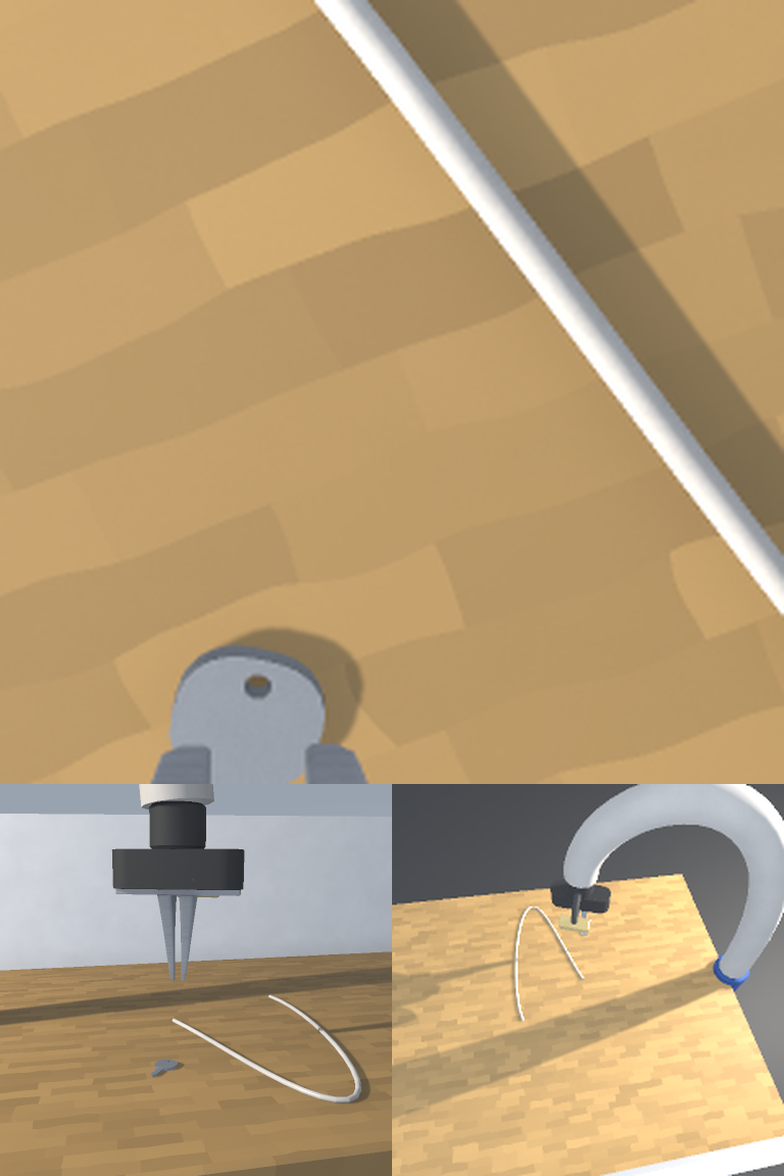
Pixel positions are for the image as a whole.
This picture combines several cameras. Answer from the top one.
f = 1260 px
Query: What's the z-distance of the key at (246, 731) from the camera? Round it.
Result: 19cm
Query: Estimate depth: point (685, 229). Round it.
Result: 17cm
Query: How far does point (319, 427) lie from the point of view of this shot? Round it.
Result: 17cm
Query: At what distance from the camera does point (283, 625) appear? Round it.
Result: 18cm
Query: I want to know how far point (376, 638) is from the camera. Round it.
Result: 19cm
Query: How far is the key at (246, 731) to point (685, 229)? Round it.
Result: 9cm
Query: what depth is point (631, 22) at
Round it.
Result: 16cm
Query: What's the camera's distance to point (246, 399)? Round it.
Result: 17cm
